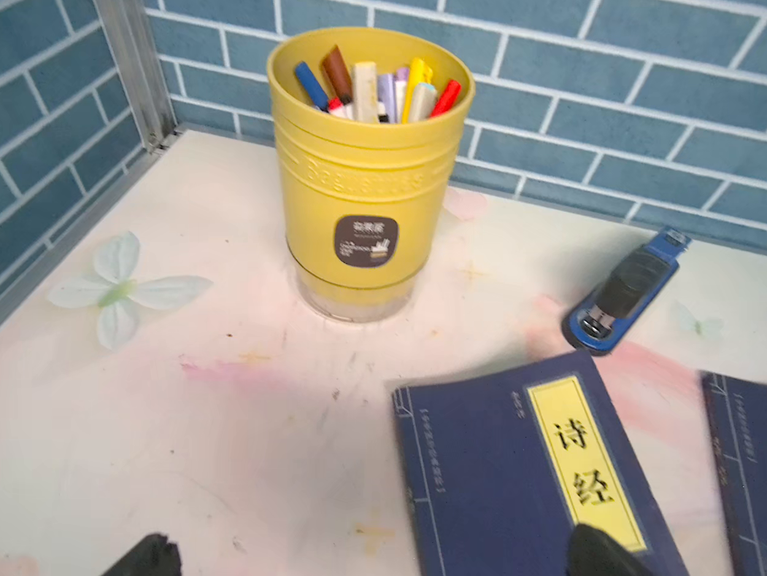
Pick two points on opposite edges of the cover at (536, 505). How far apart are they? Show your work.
Real size ≈ 12.8 cm
Endpoints: (416, 531), (646, 483)
Apparent size = √((646 − 416)² + (531 − 483)²) = 235 px
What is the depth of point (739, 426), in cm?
27.9
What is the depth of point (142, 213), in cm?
37.8
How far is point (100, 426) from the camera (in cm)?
26.0
